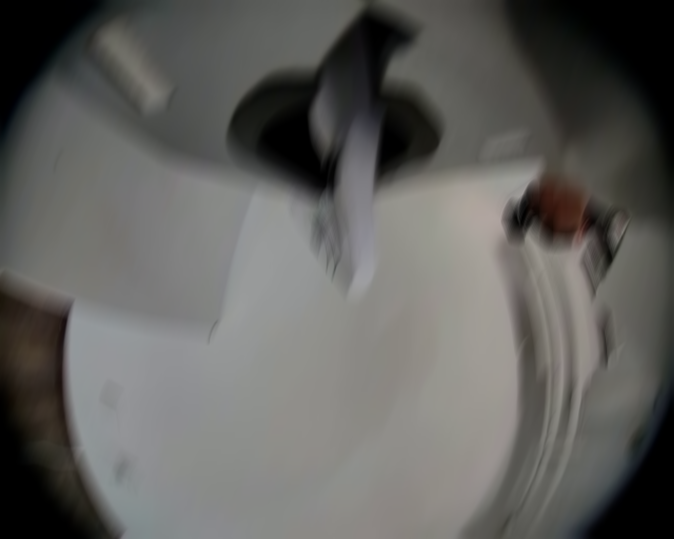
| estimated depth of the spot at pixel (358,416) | 313 mm |
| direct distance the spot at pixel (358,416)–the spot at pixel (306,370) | 181 mm |
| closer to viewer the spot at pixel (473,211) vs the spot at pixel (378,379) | the spot at pixel (378,379) |
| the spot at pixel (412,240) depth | 613 mm |
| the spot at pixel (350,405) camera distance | 320 mm |
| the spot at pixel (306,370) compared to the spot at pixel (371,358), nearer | the spot at pixel (306,370) |
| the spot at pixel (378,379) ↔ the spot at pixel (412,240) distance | 524 mm |
